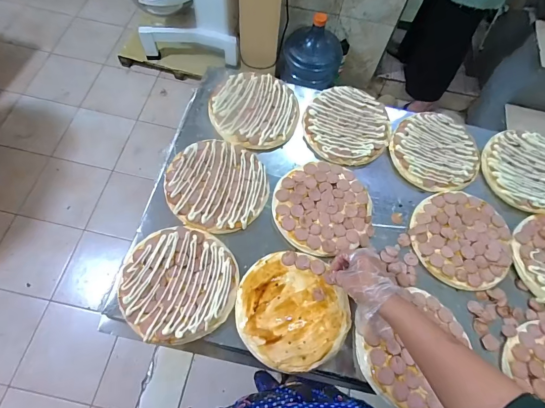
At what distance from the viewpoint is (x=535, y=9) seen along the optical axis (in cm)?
152.9

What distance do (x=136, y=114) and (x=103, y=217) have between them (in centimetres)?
62.3

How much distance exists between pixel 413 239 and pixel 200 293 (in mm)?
427

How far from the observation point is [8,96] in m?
1.810

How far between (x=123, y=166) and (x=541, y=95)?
2057 millimetres

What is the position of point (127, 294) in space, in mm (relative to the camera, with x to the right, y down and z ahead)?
(-242, 151, 543)

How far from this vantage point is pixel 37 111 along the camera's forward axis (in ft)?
5.707

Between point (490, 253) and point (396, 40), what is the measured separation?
1.688m

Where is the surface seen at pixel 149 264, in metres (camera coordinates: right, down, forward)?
(-0.215, 0.106, 0.569)

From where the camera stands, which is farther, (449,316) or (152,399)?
(152,399)

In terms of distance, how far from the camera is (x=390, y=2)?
4.644 feet

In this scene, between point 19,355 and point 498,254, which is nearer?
point 498,254

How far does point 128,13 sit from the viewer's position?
2.212 meters

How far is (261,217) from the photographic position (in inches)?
26.10

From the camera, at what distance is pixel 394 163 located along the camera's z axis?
28.44 inches

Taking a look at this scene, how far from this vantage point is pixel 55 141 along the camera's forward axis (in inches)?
65.70

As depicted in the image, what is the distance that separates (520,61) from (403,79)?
52.4 cm

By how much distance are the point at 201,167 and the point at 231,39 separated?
4.168 ft

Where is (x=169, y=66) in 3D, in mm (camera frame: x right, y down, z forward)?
(-593, -792, 1869)

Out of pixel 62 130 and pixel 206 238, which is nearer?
pixel 206 238

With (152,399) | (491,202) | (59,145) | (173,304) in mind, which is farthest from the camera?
(59,145)

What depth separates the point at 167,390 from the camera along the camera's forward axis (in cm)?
121.9

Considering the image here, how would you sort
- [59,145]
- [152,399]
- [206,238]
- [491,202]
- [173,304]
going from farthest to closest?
[59,145] → [152,399] → [491,202] → [206,238] → [173,304]
